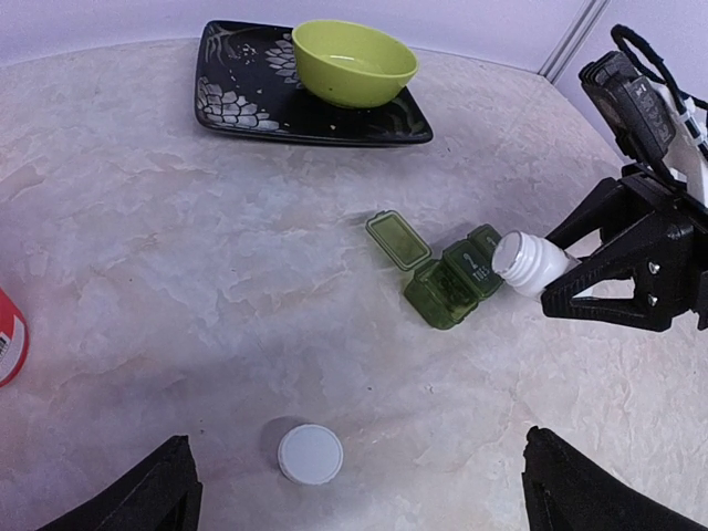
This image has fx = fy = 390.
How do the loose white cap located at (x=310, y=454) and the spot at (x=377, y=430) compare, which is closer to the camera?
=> loose white cap located at (x=310, y=454)
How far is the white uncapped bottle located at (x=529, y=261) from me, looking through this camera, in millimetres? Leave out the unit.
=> 185
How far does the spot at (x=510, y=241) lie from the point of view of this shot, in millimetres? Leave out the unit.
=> 195
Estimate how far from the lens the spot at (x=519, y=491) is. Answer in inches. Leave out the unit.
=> 8
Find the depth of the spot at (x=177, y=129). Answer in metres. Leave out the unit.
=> 0.27
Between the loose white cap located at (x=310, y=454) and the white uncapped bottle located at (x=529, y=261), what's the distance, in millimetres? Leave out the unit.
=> 142
